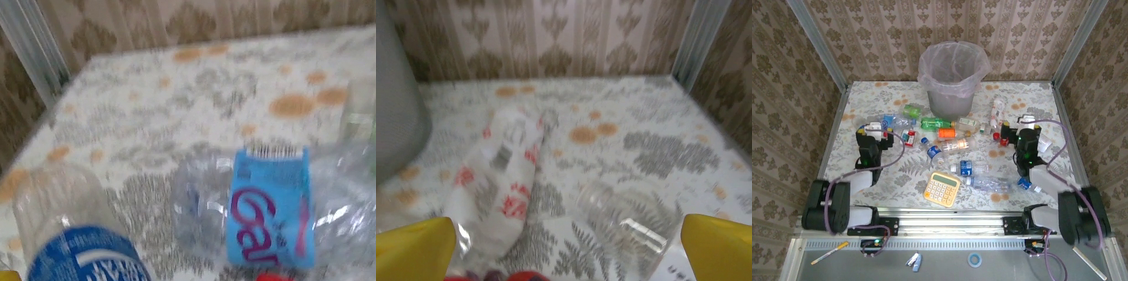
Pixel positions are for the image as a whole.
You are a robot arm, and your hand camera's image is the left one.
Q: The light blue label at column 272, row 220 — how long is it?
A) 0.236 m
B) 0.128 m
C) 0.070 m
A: C
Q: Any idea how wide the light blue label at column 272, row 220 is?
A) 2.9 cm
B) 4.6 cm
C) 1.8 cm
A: B
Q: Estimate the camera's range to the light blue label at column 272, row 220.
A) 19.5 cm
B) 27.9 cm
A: A
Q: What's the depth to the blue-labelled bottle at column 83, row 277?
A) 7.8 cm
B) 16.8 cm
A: B
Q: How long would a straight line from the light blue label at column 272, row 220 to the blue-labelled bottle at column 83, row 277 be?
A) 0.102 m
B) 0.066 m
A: A
